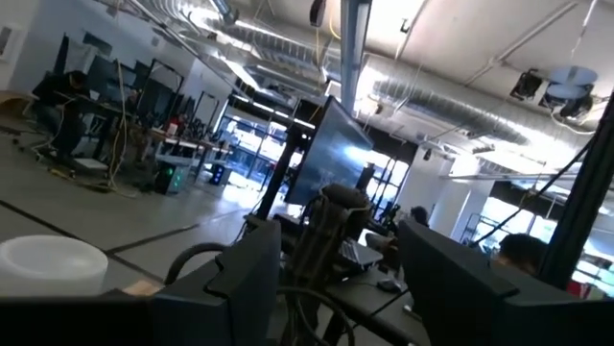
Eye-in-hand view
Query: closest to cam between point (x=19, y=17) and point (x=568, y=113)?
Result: point (x=568, y=113)
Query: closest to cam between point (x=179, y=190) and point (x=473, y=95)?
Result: point (x=473, y=95)
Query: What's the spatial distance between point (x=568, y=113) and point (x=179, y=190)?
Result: 5.04 meters
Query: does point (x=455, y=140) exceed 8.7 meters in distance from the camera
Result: no
